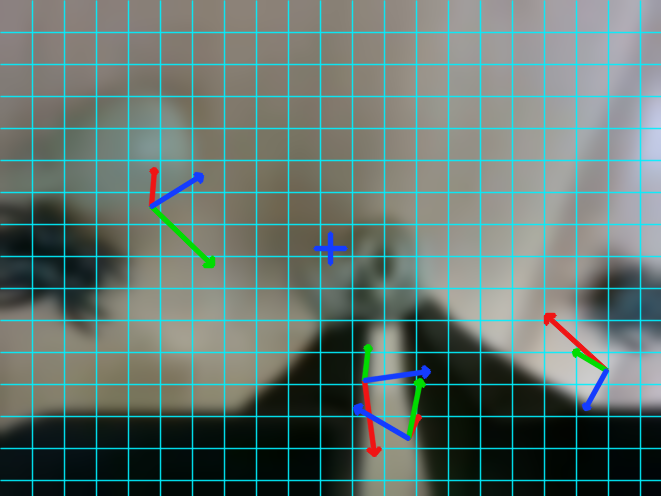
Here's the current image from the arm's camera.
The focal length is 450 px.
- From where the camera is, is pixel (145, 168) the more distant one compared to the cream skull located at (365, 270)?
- No
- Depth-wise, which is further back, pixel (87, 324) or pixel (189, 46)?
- Pixel (87, 324)
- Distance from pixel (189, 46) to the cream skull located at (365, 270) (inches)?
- Around 2.3 inches
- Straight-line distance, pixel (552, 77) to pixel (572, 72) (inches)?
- Around 0.2 inches
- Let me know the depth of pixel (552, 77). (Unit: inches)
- Around 3.8 inches
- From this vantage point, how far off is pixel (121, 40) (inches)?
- Around 3.3 inches
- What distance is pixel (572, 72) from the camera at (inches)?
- Around 3.8 inches
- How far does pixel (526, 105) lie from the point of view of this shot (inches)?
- Around 3.9 inches
